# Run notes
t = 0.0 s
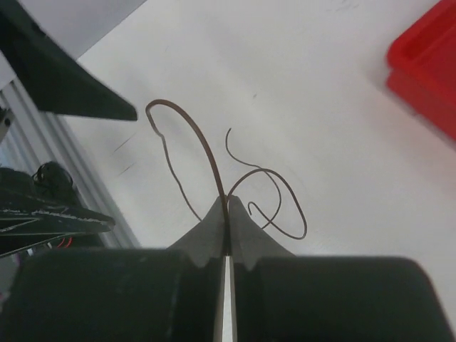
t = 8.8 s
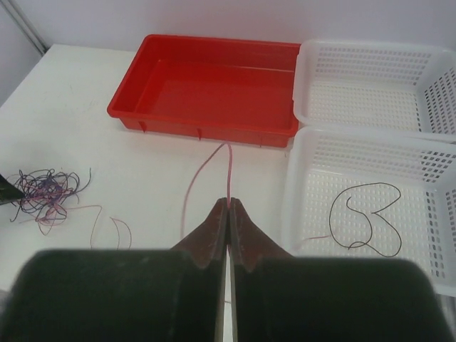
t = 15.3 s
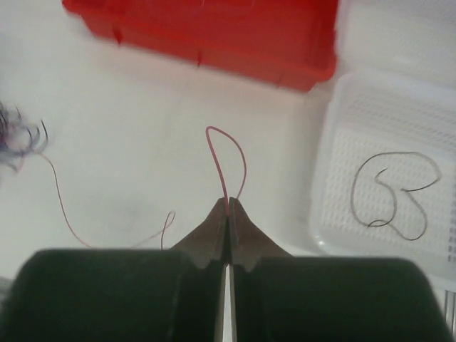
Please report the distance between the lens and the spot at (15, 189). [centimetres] About 42.1 cm.
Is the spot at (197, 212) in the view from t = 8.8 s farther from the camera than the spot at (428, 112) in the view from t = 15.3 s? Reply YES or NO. YES.
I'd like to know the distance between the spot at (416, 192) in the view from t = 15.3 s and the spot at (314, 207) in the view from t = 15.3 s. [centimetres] About 24.9 cm.
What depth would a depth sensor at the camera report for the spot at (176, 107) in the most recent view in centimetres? About 47.4 cm.
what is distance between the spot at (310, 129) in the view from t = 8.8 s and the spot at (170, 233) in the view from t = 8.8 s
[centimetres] About 35.2 cm.
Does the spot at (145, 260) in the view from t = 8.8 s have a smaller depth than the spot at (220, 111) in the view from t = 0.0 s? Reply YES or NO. YES.
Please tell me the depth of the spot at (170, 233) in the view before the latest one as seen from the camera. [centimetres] About 57.7 cm.
